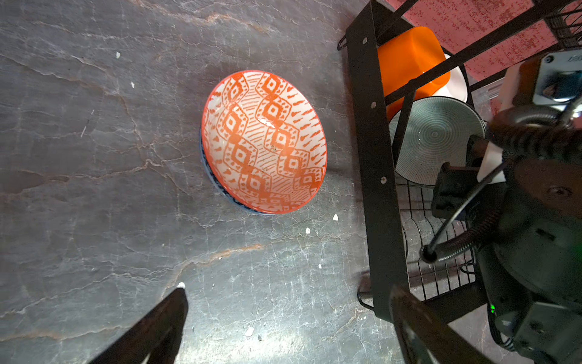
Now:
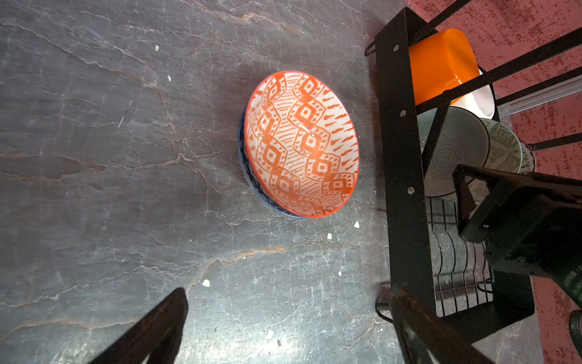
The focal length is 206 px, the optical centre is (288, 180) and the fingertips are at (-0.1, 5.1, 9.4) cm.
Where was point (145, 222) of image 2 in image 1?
[114, 230]
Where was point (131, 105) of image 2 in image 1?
[93, 114]
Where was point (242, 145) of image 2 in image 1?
[202, 147]
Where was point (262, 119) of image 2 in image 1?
[227, 119]
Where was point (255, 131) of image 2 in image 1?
[220, 132]
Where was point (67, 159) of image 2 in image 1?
[27, 172]
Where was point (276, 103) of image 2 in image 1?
[241, 103]
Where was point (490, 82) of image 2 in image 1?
[448, 70]
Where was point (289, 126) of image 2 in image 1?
[258, 124]
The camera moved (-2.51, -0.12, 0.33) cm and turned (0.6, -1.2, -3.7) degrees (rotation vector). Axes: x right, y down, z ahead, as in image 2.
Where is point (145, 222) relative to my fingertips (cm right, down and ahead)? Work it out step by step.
Same point in image 1: (114, 230)
Lens distortion: small
With the camera's turn undone = (114, 230) rotated by (-0.6, 1.2, 3.7) degrees = (118, 220)
Disparity in x = 118 − 145 = -27 px
Pixels from centre = 118 − 288 = -170 px
Depth = (focal length × move right − pixels from centre × move ahead) / disparity = (206 × (-2.51) − (-170) × 0.33) / (-27) = (-517.06 − (-56.1)) / (-27) = -460.96 / (-27) = 17.1 cm
Right of the camera ≈ -12.0 cm
Down from the camera ≈ 3.3 cm
Offset = (right, down, depth) − fingertips = (-12.0, 3.3, 17.1) − (-0.1, 5.1, 9.4) = (-11.9, -1.8, 7.7) cm
Would the fingertips close on that exact spot? no
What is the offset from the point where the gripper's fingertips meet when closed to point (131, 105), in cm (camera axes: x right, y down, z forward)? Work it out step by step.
Same point in image 1: (93, 114)
Lens distortion: small
With the camera's turn undone = (93, 114) rotated by (-0.6, 1.2, 3.7) degrees = (106, 106)
Disparity in x = 106 − 131 = -25 px
Pixels from centre = 106 − 288 = -182 px
Depth = (focal length × move right − pixels from centre × move ahead) / disparity = (206 × (-2.51) − (-182) × 0.33) / (-25) = (-517.06 − (-60.06)) / (-25) = -457 / (-25) = 18.3 cm
Right of the camera ≈ -14.0 cm
Down from the camera ≈ -6.3 cm
Offset = (right, down, depth) − fingertips = (-14.0, -6.3, 18.3) − (-0.1, 5.1, 9.4) = (-13.9, -11.4, 8.9) cm
Would the fingertips close on that exact spot? no
